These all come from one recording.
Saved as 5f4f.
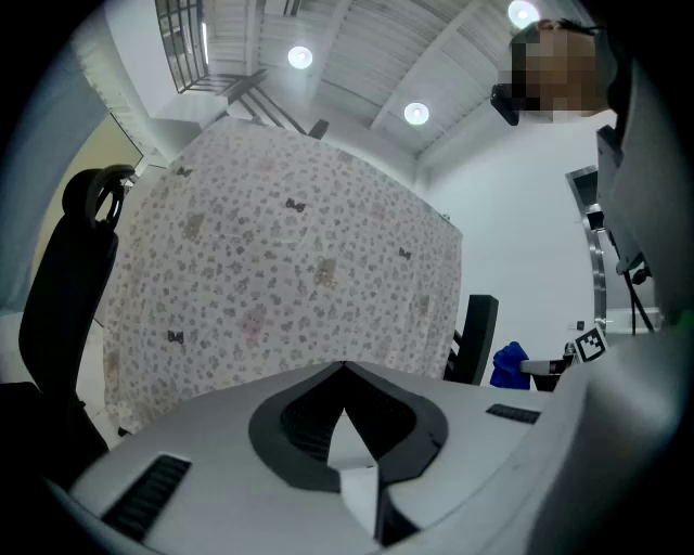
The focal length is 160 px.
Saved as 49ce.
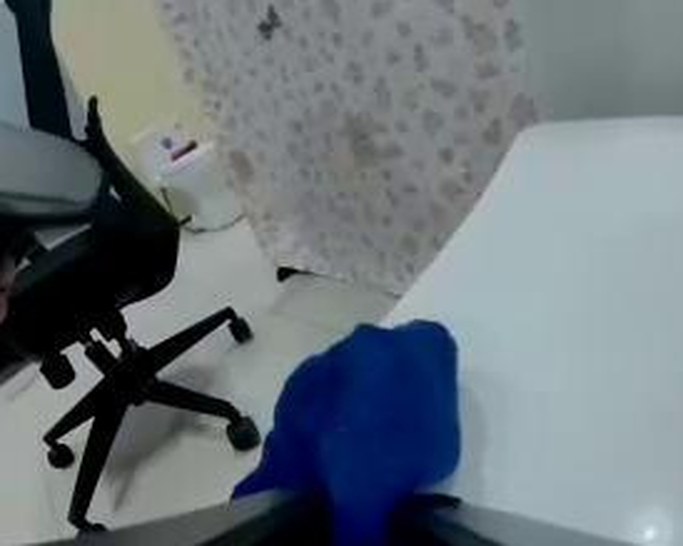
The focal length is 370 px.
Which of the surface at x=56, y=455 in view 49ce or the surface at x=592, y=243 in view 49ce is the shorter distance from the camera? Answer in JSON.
{"value": "surface at x=592, y=243 in view 49ce"}

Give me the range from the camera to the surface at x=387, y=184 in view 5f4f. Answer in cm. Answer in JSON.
{"value_cm": 84.0}

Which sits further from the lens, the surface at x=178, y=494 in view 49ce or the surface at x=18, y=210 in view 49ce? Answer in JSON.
{"value": "surface at x=178, y=494 in view 49ce"}

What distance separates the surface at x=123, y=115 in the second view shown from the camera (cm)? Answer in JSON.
{"value_cm": 198.3}

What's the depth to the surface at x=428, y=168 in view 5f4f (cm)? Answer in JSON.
{"value_cm": 381.9}

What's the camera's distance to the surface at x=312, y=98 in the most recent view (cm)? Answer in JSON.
{"value_cm": 81.4}

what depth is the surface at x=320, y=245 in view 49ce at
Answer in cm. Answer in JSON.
{"value_cm": 110.4}

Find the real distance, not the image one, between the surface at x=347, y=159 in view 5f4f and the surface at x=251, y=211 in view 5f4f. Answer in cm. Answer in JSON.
{"value_cm": 55.5}

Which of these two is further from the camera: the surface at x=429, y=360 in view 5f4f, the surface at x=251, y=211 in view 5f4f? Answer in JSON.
{"value": "surface at x=429, y=360 in view 5f4f"}

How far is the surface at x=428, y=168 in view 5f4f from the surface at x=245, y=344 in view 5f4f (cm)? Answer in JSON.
{"value_cm": 532.9}

